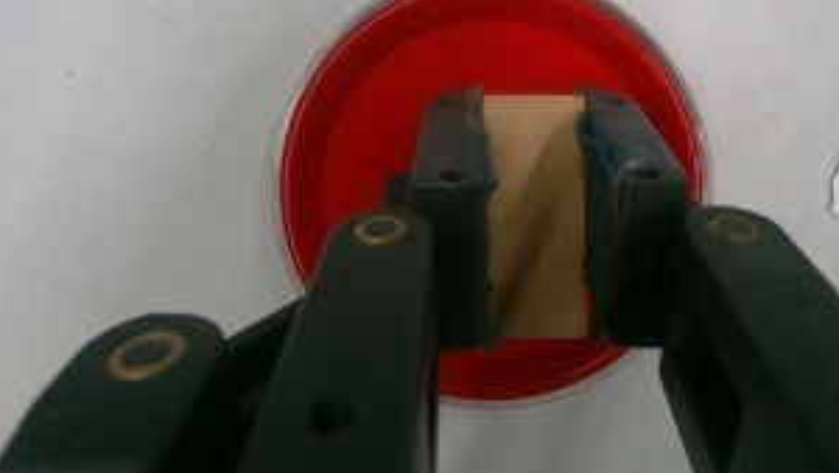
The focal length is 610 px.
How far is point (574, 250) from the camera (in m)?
0.092
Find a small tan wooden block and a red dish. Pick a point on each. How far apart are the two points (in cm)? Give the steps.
Small tan wooden block: pixel (538, 200), depth ≈ 9.2 cm
Red dish: pixel (502, 32), depth ≈ 10.8 cm
Gap in the image plane ≈ 3.0 cm
Depth gap = 10.8 - 9.2 = 1.6 cm
Distance = √(gap in the image plane² + depth gap²) = √(3.0² + 1.6²) = 3.4 cm
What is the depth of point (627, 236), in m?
0.075
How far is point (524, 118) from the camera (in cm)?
9.1
